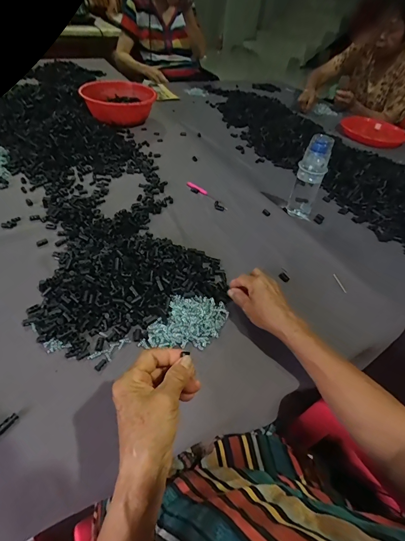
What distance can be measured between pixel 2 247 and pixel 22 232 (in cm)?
5.0

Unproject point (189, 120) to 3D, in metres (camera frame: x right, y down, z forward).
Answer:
(-0.047, -0.549, 1.149)

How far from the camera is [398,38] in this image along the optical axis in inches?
44.46

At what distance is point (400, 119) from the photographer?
1528mm

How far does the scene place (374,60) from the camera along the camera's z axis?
1.326 meters

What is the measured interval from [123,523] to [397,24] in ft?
5.126

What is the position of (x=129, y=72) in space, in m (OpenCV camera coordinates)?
(-0.391, -1.057, 1.679)

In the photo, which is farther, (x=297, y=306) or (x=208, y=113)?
(x=208, y=113)

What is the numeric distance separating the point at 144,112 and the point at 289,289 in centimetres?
72.8

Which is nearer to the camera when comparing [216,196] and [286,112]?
[216,196]

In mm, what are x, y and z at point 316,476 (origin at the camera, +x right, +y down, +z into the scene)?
(161, 291, 445)

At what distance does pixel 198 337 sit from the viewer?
0.463 m

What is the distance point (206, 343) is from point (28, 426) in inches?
9.43

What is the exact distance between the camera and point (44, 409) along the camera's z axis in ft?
1.234

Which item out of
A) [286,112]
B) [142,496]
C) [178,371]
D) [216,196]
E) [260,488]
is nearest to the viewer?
[142,496]

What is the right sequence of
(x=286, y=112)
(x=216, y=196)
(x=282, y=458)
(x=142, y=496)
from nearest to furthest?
(x=142, y=496), (x=282, y=458), (x=216, y=196), (x=286, y=112)

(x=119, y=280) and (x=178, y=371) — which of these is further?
(x=119, y=280)

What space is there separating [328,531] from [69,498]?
0.246m

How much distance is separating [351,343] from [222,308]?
267 mm

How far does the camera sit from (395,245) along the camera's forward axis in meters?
0.724

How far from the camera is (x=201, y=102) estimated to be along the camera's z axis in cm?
134.1

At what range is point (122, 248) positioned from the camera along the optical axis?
1.746ft

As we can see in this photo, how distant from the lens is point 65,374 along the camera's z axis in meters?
0.409
